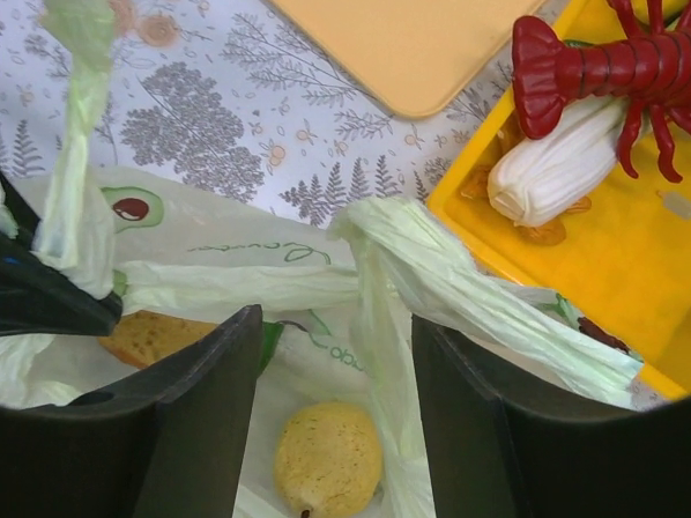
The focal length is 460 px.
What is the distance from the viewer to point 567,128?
0.321m

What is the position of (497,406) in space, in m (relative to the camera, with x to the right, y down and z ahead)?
(0.024, 0.023, 0.072)

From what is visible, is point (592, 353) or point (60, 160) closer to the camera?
point (592, 353)

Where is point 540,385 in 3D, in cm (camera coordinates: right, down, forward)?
(3.6, 2.3, 8.4)

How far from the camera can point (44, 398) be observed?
20.7 cm

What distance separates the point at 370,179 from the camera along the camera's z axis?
0.367m

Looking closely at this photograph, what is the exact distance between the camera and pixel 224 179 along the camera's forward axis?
35.9 cm

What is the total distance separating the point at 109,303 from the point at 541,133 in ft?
0.941

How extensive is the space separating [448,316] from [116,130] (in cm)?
33.2

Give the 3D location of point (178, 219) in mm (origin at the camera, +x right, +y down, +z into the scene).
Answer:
(-126, -30, 339)

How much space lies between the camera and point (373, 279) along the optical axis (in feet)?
0.520

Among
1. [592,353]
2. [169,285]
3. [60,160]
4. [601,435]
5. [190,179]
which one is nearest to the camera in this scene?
[601,435]

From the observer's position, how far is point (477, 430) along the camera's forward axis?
78 millimetres

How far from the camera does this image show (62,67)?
0.358 m

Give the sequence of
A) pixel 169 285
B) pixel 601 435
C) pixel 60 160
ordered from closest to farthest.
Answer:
pixel 601 435 < pixel 60 160 < pixel 169 285

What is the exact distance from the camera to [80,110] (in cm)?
16.4

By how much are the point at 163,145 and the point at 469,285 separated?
1.008 ft

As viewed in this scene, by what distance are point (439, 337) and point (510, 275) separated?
0.687 feet

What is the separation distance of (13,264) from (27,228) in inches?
0.59

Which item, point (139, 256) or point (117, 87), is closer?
point (139, 256)

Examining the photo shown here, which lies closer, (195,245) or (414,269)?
(414,269)

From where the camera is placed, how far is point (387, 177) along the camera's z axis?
36.9cm

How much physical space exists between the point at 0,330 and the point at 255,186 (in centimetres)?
21.7
